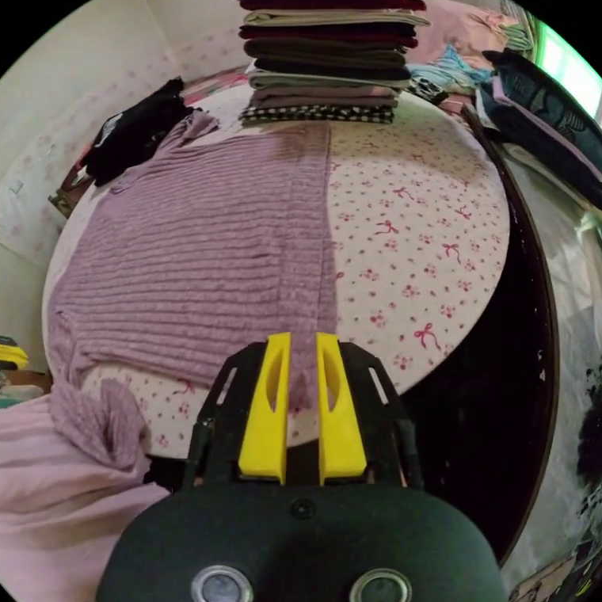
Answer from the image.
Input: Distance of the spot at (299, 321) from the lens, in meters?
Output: It's about 0.235 m away.
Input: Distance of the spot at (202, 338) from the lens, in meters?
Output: It's about 0.245 m away.
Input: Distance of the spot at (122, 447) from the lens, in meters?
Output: It's about 0.192 m away.
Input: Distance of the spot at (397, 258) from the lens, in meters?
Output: It's about 0.256 m away.
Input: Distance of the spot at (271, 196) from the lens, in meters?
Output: It's about 0.325 m away.
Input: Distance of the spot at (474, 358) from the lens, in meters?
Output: It's about 0.200 m away.
